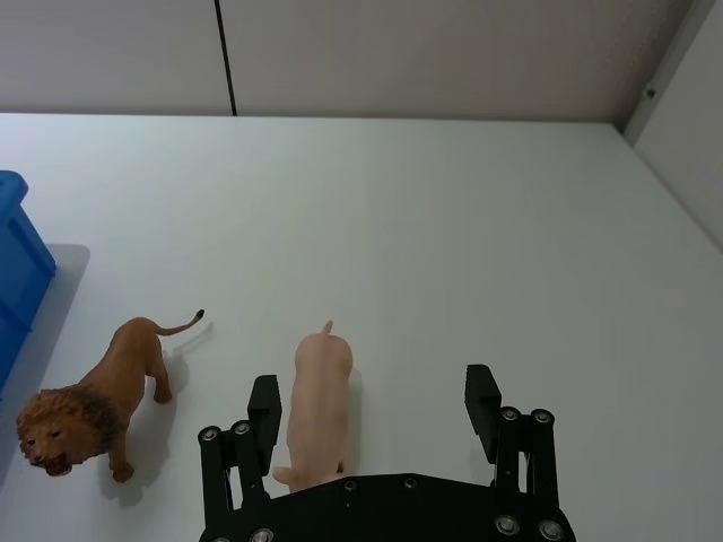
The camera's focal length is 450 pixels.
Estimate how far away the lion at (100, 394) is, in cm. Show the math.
True span: about 7.9 cm
Edge pixels: (59, 476), (139, 317)
Apparent span = sqrt((139 - 59)^2 + (476 - 317)^2) = 178 px
Distance from the camera = focal length * true span / apparent span = 450 * 7.9 / 178 = 20.0 cm
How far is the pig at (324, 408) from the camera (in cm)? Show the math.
True span: about 2.8 cm
Edge pixels: (290, 402), (347, 413)
Apparent span = sqrt((347 - 290)^2 + (413 - 402)^2) = 58 px
Distance from the camera = focal length * true span / apparent span = 450 * 2.8 / 58 = 21.7 cm
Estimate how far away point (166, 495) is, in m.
0.220
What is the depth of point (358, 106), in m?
0.483
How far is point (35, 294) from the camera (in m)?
0.288
